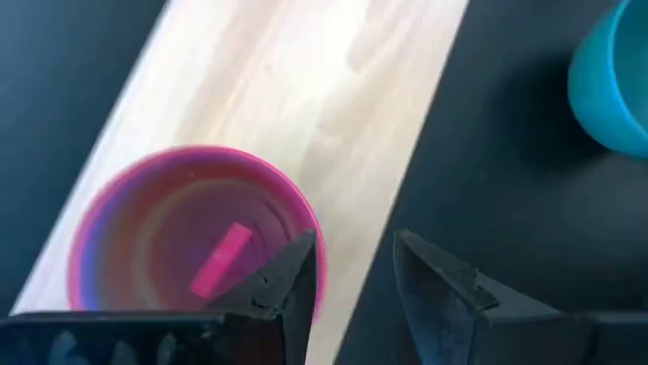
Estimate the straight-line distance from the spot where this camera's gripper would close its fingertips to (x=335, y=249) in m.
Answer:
0.12

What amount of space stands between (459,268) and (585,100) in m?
0.28

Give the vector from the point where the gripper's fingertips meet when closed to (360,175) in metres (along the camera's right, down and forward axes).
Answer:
(0.014, -0.026, 0.122)

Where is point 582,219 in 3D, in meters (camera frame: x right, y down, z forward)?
(0.240, 0.031, 0.304)

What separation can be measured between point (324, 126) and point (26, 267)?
237 millimetres

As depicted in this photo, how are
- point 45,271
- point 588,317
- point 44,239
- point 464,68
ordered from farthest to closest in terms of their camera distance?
point 464,68
point 44,239
point 45,271
point 588,317

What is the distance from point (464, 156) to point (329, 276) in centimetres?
16.2

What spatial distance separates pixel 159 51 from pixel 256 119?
0.259 feet

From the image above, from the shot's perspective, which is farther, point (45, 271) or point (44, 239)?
point (44, 239)

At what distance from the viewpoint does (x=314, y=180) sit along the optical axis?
227 mm

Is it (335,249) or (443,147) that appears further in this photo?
(443,147)

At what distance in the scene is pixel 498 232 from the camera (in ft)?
0.95

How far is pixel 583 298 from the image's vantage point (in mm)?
300

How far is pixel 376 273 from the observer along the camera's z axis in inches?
10.63

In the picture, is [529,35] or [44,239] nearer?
[44,239]

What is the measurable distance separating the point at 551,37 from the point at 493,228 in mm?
192

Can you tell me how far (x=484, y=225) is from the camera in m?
0.29

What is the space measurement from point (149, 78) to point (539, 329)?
0.804ft

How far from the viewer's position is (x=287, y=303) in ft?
0.20

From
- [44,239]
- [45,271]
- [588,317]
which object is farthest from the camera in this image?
[44,239]

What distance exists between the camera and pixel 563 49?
31.0 centimetres

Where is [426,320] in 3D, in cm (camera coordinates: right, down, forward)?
(2.4, 3.3, 7.9)

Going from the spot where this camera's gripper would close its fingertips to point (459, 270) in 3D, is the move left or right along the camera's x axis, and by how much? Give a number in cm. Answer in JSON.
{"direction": "right", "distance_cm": 2.1}

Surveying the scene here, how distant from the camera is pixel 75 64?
9.76 inches

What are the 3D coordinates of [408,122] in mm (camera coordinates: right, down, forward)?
(60, -47, 241)

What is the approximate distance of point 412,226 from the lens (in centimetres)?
27.8

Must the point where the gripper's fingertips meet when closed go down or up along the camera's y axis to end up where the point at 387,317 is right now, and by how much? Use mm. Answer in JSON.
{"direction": "down", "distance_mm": 89}
